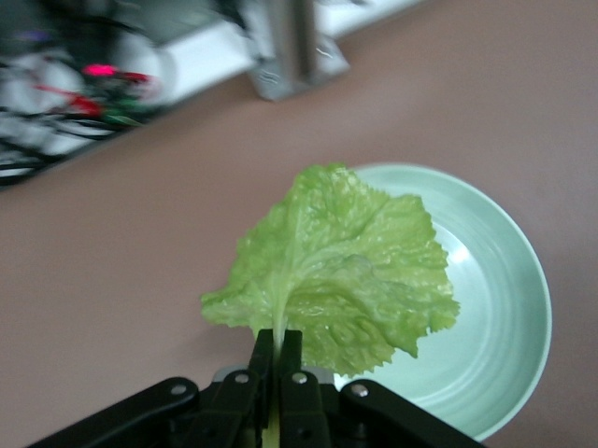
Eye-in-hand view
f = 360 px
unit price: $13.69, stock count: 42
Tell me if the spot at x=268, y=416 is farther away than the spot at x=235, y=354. No
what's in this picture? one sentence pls A black gripper is holding a green lettuce leaf by its stem, partly over a pale green plate on a brownish surface.
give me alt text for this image Robot gripper holding a lettuce leaf beside a pale green plate.
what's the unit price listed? The unit price is $13.69.
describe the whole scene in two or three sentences A black two-fingered gripper at the bottom edge is pinching a leaf of lettuce by the stem. A pale mint plate sits on a plain brownish surface behind and to the right of the leaf. At the top left there's a blurry tangle of wires with a glowing red light, next to a metal post.
